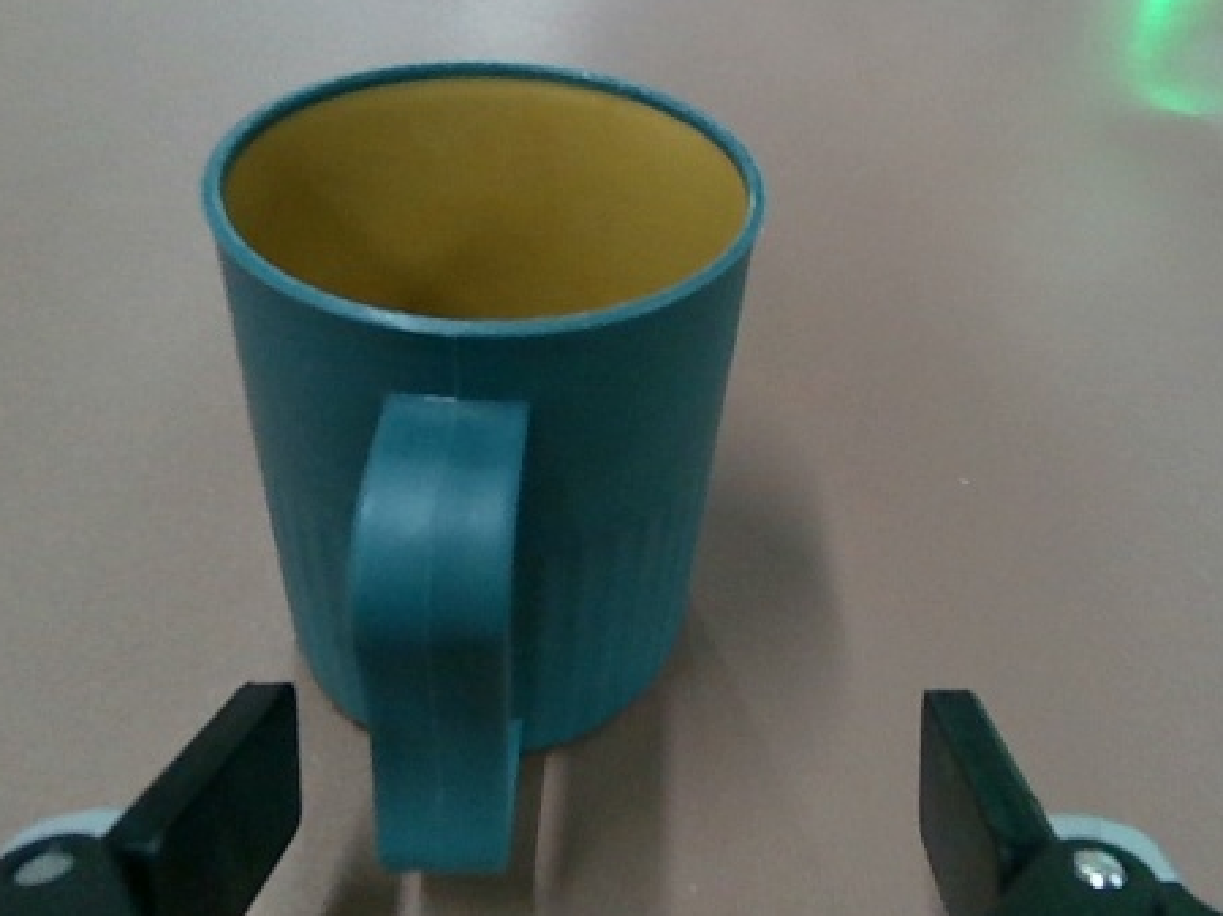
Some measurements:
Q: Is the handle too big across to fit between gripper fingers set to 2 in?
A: No
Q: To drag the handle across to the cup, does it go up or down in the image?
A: Up
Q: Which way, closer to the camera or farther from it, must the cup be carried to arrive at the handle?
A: Closer
